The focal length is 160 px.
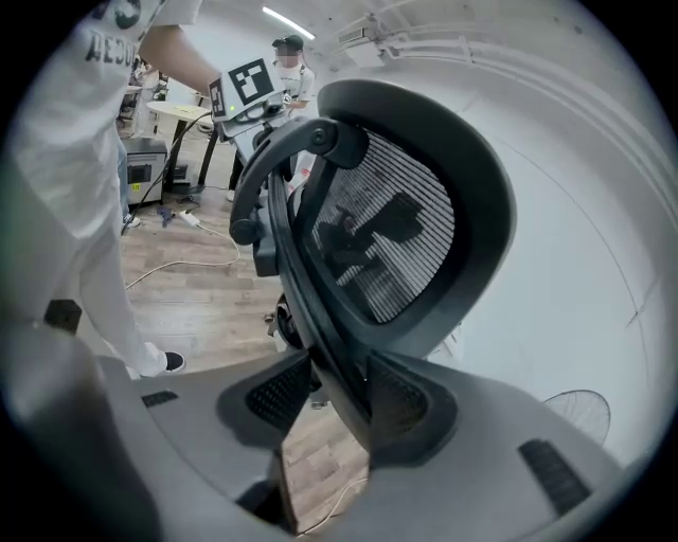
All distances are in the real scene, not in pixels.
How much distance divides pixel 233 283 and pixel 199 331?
1.292 ft

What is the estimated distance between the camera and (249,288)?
1015 mm

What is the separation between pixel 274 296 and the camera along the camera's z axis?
1114 mm

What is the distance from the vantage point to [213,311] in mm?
752

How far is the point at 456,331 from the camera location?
840 millimetres

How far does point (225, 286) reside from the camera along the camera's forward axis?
89.8 cm

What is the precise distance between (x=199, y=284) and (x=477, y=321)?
1918mm

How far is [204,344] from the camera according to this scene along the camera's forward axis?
2.032ft

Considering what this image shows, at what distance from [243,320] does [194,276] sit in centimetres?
42.0

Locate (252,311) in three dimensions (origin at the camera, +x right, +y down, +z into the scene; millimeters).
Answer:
(-558, 278, 925)

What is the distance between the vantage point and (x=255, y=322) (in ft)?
2.929

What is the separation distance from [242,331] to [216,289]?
0.316 m

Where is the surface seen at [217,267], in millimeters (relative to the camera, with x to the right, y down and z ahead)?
(-846, -8, 942)

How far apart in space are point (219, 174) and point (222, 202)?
699 millimetres

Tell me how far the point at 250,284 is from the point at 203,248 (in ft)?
1.474

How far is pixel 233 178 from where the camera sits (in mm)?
1411

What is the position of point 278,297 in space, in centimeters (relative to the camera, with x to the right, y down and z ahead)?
(-46.2, 22.1, 113.2)

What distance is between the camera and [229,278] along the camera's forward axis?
3.119 ft
